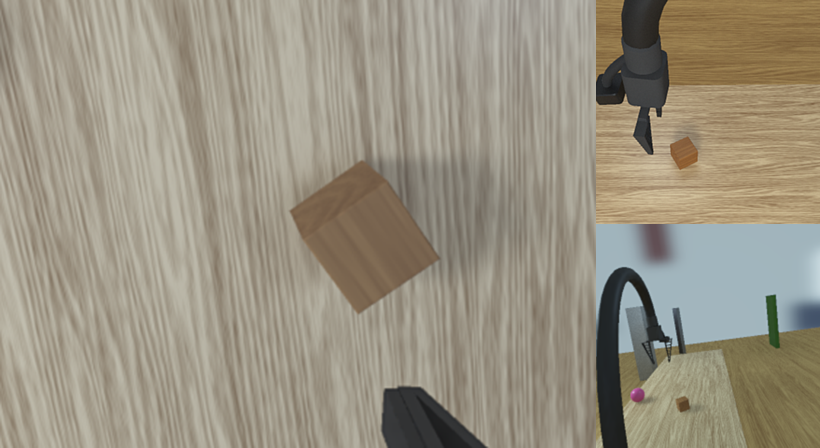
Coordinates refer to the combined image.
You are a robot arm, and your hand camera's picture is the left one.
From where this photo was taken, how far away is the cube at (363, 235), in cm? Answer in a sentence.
Relative to the camera, the cube at (363, 235) sits at a depth of 25.4 centimetres.

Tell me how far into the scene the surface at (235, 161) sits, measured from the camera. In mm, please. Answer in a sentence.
The estimated depth of the surface at (235, 161) from the camera is 280 millimetres.

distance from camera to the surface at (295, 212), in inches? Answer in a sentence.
From where the picture was taken, the surface at (295, 212) is about 11.2 inches away.

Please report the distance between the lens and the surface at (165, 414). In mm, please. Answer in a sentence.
From the lens, the surface at (165, 414) is about 318 millimetres away.

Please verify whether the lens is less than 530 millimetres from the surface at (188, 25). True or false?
True

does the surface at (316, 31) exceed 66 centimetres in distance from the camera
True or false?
False

